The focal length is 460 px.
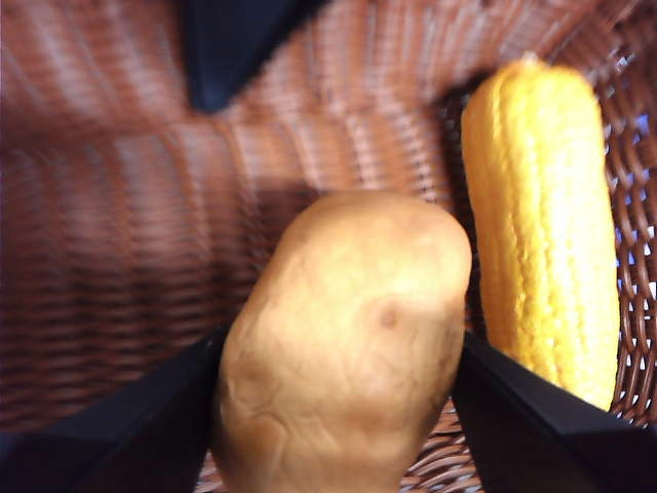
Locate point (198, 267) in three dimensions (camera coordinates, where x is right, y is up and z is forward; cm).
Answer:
(-5.0, -0.7, 17.0)

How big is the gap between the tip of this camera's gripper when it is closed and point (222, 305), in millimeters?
56

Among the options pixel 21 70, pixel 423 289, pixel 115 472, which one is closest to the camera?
pixel 115 472

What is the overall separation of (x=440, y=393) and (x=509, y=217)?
0.092 metres

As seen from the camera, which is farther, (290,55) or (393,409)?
(290,55)

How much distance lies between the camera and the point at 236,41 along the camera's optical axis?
0.510 ft

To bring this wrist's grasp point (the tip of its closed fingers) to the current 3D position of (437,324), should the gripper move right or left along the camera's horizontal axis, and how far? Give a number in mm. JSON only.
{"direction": "right", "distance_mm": 22}

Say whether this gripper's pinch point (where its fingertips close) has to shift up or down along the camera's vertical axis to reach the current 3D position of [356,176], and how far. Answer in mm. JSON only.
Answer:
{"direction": "up", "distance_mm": 55}

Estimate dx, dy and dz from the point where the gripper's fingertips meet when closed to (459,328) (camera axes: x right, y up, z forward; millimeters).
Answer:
(28, 9, -27)

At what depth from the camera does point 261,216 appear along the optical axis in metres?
0.175

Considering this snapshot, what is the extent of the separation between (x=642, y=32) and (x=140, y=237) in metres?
0.199

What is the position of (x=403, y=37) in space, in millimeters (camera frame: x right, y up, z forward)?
(25, 76, 170)

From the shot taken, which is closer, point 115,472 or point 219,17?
point 115,472

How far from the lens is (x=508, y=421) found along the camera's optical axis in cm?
9.4

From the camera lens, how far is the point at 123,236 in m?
0.168

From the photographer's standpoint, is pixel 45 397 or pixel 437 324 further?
pixel 45 397

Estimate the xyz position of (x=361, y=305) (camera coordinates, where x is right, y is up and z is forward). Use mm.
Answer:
(5, -12, 95)

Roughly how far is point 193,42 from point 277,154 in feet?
0.155

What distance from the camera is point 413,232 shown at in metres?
0.102

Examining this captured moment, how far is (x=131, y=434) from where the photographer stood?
0.264 ft

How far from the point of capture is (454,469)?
0.197 m

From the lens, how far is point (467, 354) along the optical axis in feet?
0.367

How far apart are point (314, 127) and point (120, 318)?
10.0cm

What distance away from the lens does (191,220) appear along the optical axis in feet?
0.564

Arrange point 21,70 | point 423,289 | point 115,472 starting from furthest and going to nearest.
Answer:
point 21,70 > point 423,289 > point 115,472

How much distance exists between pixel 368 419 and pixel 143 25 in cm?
13.5

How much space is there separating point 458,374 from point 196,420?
0.208ft
